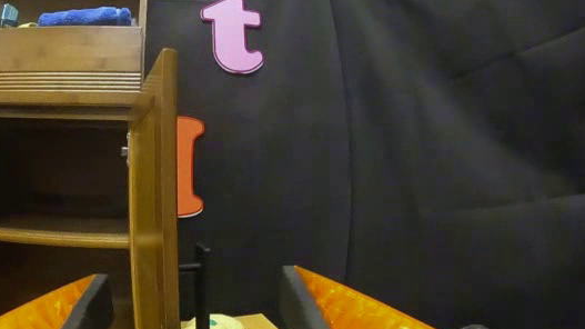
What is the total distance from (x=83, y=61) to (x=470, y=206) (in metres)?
0.78

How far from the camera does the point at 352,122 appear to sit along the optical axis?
3.246 feet

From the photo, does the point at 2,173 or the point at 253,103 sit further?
the point at 253,103

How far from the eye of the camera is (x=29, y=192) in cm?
55.9

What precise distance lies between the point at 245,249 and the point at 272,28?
0.67m

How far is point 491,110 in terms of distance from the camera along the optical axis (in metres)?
0.67

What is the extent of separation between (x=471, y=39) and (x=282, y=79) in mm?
503

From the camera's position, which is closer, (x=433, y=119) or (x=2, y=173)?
(x=2, y=173)

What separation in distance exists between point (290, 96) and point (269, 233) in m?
0.40

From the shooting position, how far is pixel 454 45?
728 mm

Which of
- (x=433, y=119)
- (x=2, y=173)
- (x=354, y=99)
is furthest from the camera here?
(x=354, y=99)

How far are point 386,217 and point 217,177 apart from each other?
0.44m

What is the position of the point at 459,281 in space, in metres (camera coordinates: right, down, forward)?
(0.383, 0.292, 0.685)

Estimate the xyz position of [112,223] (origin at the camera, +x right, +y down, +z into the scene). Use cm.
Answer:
(-29.9, 12.4, 54.4)

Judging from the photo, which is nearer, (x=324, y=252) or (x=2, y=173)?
(x=2, y=173)

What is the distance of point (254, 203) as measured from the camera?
34.29 inches

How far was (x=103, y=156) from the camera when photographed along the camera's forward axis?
62.7cm

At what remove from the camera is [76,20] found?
0.41m

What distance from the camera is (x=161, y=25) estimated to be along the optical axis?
78.6 cm

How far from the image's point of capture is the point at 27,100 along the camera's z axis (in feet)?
1.20

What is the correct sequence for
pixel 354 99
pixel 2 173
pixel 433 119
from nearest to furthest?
pixel 2 173
pixel 433 119
pixel 354 99

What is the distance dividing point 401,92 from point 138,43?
0.66 metres

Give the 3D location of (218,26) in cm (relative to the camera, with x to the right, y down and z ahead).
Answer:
(-18.0, -40.8, 84.5)
